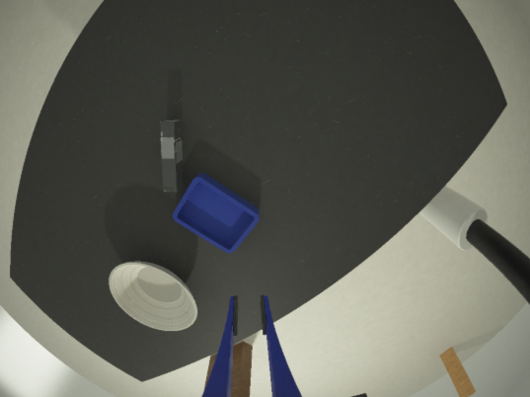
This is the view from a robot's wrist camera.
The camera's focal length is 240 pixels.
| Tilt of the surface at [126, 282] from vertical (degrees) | 44 |
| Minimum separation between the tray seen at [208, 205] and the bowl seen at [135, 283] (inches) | 2.9 |
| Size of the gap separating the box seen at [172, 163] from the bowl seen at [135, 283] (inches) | 4.4 |
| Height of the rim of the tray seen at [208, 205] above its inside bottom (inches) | 0.5 |
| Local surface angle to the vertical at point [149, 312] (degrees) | 41 |
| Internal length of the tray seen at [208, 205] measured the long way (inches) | 3.5 |
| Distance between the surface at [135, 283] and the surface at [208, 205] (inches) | 8.6 |
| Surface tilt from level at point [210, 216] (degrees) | 0 |
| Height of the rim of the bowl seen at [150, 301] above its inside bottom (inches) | 1.6 |
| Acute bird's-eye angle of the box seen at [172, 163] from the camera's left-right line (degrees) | 86 |
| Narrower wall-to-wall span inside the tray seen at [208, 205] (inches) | 2.5 |
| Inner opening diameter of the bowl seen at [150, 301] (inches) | 6.0 |
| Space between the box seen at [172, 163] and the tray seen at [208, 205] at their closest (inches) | 0.3 |
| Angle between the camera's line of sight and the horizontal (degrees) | 68 |
